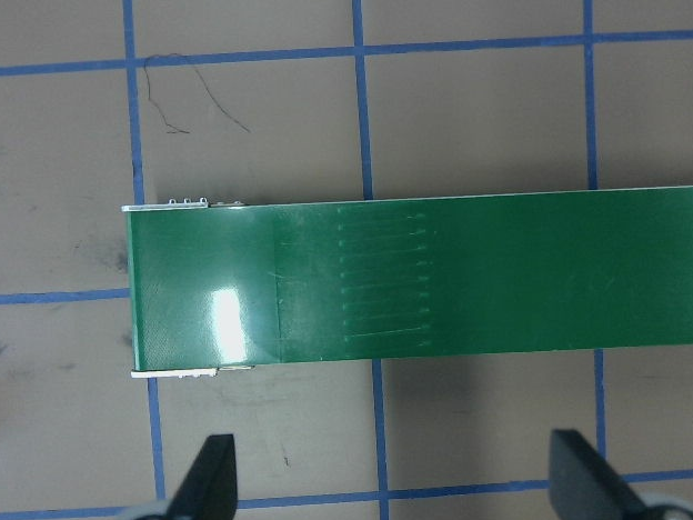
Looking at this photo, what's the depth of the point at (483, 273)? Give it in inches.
Looks like 19.1 inches.
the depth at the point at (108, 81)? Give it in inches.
The point at (108, 81) sits about 21.4 inches away.
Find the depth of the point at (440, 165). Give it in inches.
It's roughly 21.6 inches from the lens.
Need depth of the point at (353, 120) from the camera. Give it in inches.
21.5 inches from the camera.
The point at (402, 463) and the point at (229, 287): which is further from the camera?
the point at (402, 463)
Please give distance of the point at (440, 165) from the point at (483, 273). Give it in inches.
Estimated: 5.3 inches.
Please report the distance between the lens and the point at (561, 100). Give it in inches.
The depth is 21.6 inches.
